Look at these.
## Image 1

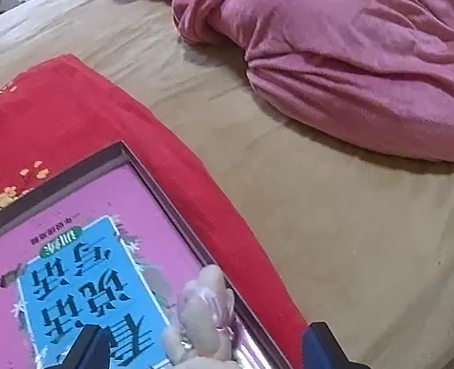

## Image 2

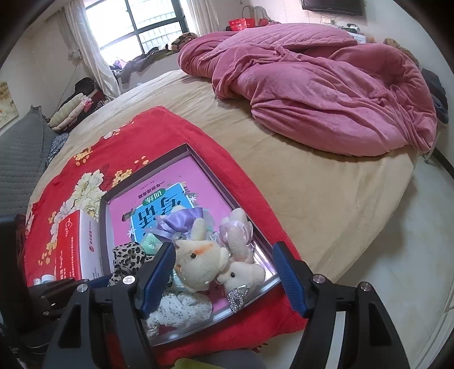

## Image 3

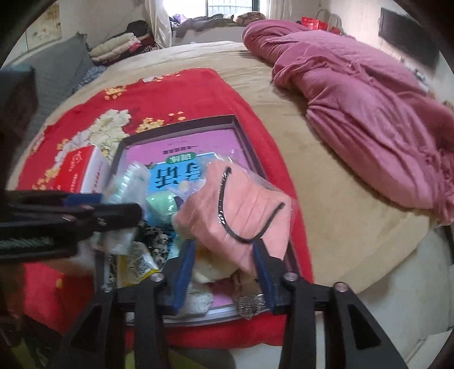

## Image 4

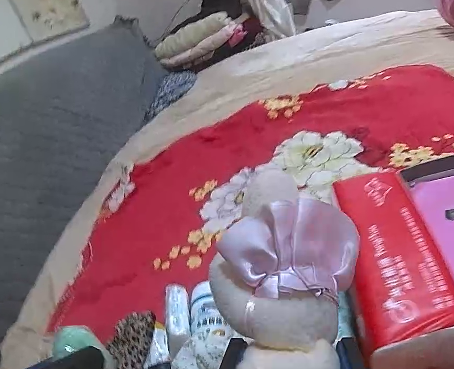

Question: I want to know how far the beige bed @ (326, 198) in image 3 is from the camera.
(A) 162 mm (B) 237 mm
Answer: (B)

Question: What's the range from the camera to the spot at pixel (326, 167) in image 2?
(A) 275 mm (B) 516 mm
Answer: (A)

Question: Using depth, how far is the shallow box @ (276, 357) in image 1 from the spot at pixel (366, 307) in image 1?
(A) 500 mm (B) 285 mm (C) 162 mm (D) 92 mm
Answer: (D)

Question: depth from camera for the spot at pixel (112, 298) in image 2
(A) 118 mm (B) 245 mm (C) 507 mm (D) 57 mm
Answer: (D)

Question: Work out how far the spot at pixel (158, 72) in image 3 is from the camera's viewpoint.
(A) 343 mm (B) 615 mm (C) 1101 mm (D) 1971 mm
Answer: (B)

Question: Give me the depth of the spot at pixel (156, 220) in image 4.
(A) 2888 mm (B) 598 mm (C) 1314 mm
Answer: (B)

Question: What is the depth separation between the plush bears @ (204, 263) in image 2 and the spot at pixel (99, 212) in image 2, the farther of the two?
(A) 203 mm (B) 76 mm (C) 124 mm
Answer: (C)

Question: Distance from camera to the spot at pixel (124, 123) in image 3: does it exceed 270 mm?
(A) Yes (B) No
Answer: (A)

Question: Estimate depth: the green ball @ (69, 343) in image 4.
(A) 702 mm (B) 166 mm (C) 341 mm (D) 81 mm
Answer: (B)

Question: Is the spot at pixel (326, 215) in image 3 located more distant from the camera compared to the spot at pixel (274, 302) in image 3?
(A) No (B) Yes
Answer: (B)

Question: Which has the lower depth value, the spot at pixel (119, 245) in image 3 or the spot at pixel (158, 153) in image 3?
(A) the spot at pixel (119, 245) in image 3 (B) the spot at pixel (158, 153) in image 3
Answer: (A)

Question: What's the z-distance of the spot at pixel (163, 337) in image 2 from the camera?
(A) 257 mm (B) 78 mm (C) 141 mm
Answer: (C)

